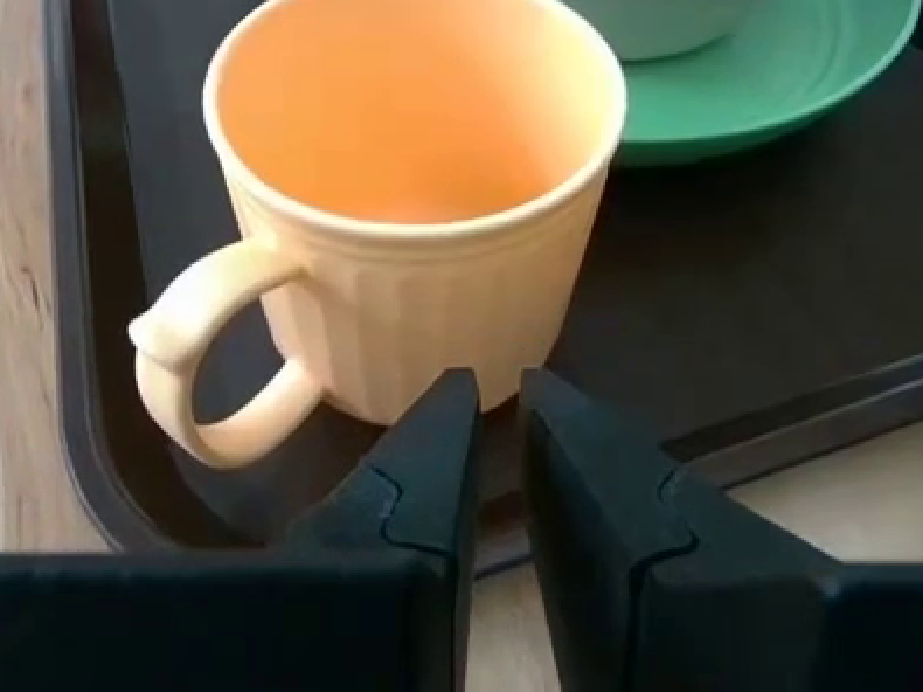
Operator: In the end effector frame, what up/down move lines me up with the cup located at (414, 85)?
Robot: up: 1.4in
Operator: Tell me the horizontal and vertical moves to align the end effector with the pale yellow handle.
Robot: left: 2.0in and up: 0.2in
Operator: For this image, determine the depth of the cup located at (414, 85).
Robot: 7.9in
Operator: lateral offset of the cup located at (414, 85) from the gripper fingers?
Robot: left: 0.6in
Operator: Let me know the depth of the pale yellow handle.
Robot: 5.5in
